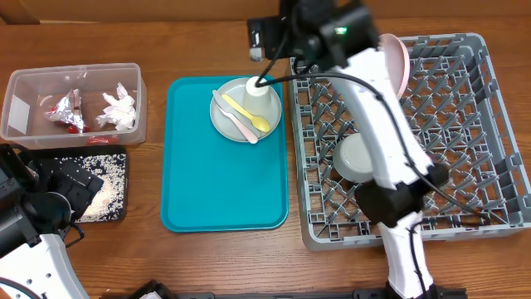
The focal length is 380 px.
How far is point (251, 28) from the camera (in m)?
0.629
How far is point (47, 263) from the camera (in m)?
0.393
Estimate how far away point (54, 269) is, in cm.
39.4
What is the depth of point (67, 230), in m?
0.573
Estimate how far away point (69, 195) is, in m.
0.576
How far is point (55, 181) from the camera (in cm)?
57.4
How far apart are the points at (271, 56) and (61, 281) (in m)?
0.436
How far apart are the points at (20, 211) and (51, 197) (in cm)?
12.6
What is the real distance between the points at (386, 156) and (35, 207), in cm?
41.5
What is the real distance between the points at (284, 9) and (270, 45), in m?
0.101
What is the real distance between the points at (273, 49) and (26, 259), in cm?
44.9
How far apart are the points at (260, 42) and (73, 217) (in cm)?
40.3
